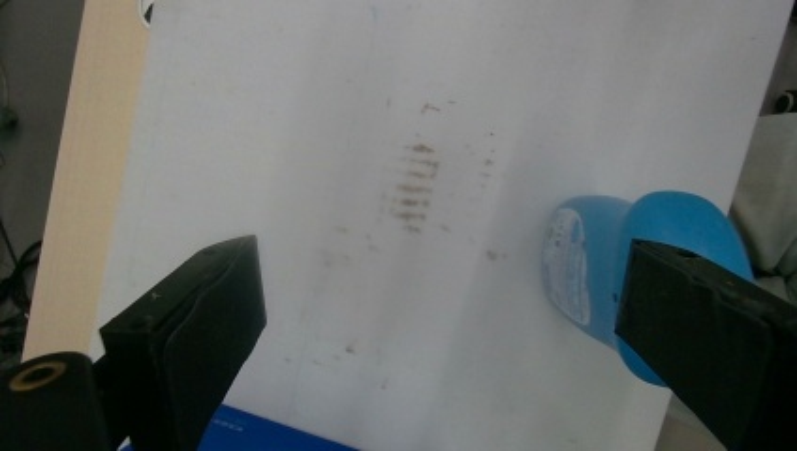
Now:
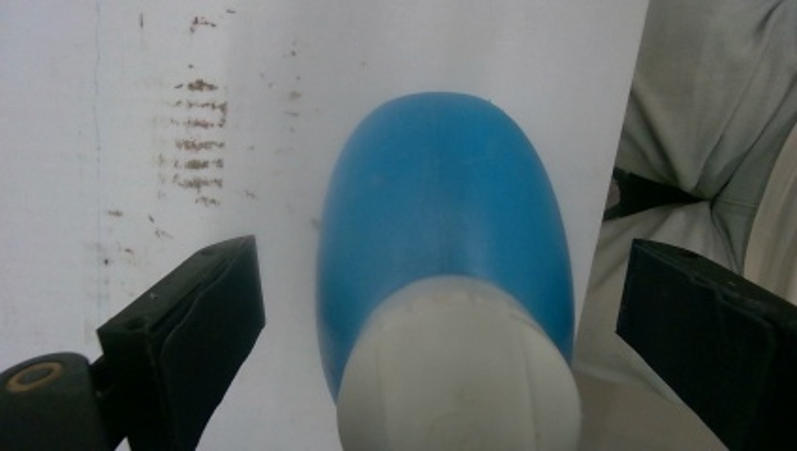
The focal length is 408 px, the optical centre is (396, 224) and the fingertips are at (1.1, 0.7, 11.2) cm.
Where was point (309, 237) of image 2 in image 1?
[484, 264]
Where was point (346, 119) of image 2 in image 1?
[523, 183]
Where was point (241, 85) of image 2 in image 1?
[451, 151]
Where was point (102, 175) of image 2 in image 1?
[339, 201]
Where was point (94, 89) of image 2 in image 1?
[346, 142]
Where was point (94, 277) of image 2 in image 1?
[317, 274]
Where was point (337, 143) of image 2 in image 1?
[514, 199]
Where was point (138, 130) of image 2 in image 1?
[371, 173]
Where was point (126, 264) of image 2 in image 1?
[343, 267]
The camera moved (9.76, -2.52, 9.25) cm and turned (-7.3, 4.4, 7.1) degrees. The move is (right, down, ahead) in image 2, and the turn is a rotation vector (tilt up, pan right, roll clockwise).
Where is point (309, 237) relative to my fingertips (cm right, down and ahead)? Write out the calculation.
Same point in image 1: (484, 264)
Lens distortion: small
With the camera's turn undone = (484, 264) rotated by (7.3, -4.4, -7.1) degrees = (453, 203)
Shift in x = 453 - 309 = 144 px
Pixels from centre = 453 - 396 = 57 px
Depth = (focal length · move right - pixels from centre · move ahead) / shift = (408 · 9.76 - 57 · 9.25) / 144 = (3982.08 - 527.25) / 144 = 3454.83 / 144 = 24.0 cm
Right of the camera = (x - centre x) · depth / focal length = (309 - 396) · 24.0 / 408 = -5.1 cm
Down from the camera = (y - centre y) · depth / focal length = (237 - 224) · 24.0 / 408 = 0.8 cm
From the fingertips = (right, down, depth) - fingertips = (-5.1, 0.8, 24.0) - (1.1, 0.7, 11.2) = (-6.2, 0.1, 12.8) cm
If I closed now, would that point be between the fingertips? no
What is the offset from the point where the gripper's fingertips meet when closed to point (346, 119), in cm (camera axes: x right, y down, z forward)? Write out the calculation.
Same point in image 1: (523, 183)
Lens distortion: small
With the camera's turn undone = (523, 183) rotated by (7.3, -4.4, -7.1) degrees = (483, 117)
Shift in x = 483 - 346 = 137 px
Pixels from centre = 483 - 396 = 87 px
Depth = (focal length · move right - pixels from centre · move ahead) / shift = (408 · 9.76 - 87 · 9.25) / 137 = (3982.08 - 804.75) / 137 = 3177.33 / 137 = 23.2 cm
Right of the camera = (x - centre x) · depth / focal length = (346 - 396) · 23.2 / 408 = -2.8 cm
Down from the camera = (y - centre y) · depth / focal length = (119 - 224) · 23.2 / 408 = -6.0 cm
From the fingertips = (right, down, depth) - fingertips = (-2.8, -6.0, 23.2) - (1.1, 0.7, 11.2) = (-3.9, -6.7, 12.0) cm
If I closed now, would that point be between the fingertips? no
